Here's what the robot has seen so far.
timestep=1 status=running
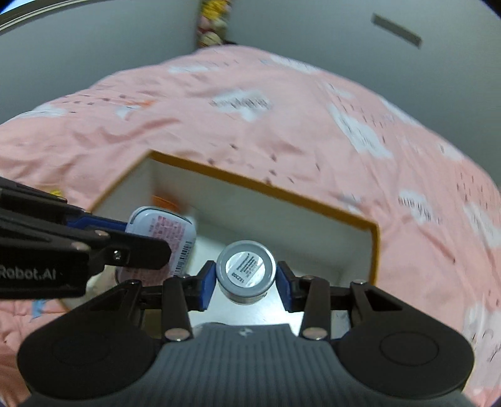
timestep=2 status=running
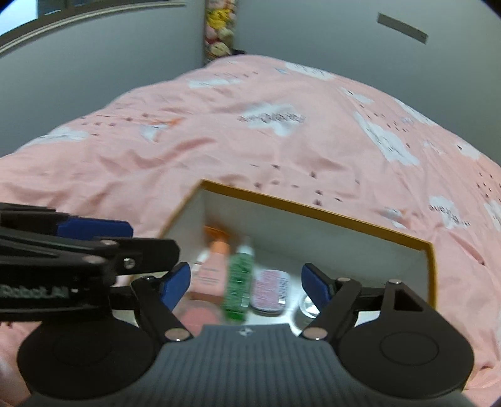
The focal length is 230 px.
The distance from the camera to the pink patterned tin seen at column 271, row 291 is 11 inches.
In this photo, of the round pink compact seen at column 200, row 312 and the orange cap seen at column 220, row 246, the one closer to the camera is the round pink compact.
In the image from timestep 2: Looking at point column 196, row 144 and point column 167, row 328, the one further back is point column 196, row 144.
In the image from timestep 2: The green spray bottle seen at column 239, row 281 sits 11 inches from the camera.
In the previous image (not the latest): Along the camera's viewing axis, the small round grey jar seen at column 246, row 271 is 5 inches out.
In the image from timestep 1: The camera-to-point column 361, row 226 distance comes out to 9 inches.
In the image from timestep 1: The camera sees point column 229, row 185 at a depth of 11 inches.
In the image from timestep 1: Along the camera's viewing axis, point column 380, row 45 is 50 inches out.
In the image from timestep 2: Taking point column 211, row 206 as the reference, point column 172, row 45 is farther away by 44 inches.
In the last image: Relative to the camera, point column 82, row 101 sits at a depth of 40 inches.
